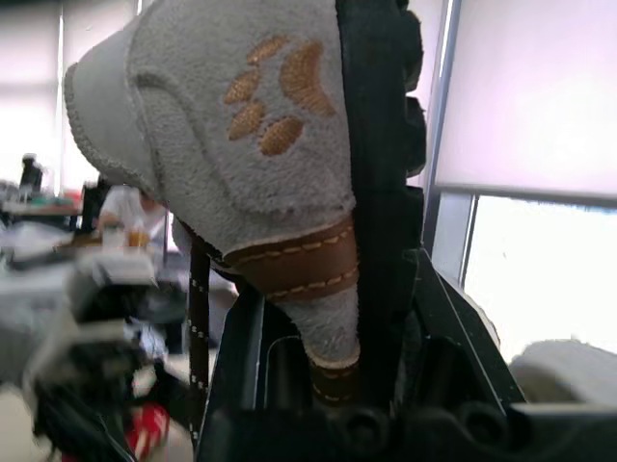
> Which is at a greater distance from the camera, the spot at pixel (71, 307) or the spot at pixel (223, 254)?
The spot at pixel (71, 307).
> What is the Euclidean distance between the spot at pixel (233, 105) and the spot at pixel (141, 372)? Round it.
0.22 m.
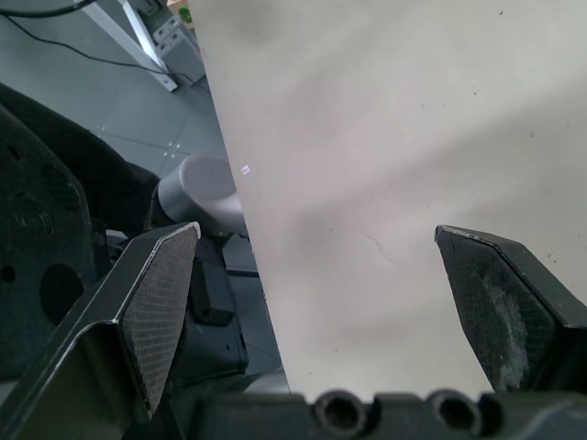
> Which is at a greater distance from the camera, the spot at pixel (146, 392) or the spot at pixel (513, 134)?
The spot at pixel (513, 134).
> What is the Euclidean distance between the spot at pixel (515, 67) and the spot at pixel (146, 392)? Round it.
0.16 m.
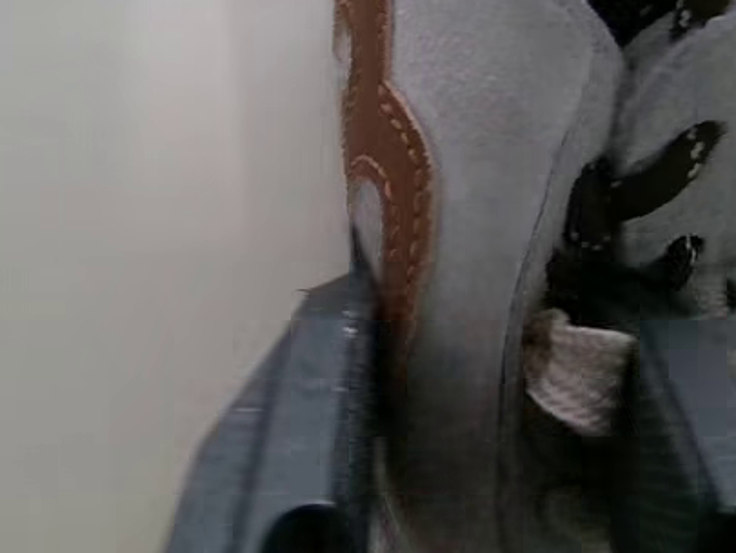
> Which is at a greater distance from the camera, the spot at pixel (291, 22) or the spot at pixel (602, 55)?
The spot at pixel (291, 22).
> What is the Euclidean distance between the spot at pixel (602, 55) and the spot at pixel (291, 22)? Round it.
0.06 m.
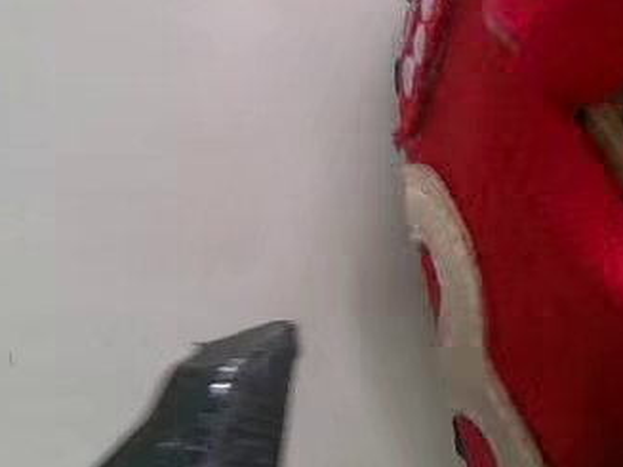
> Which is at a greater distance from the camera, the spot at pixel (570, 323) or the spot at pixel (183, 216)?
The spot at pixel (183, 216).
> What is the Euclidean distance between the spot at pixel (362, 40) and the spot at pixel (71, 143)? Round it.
0.04 m.
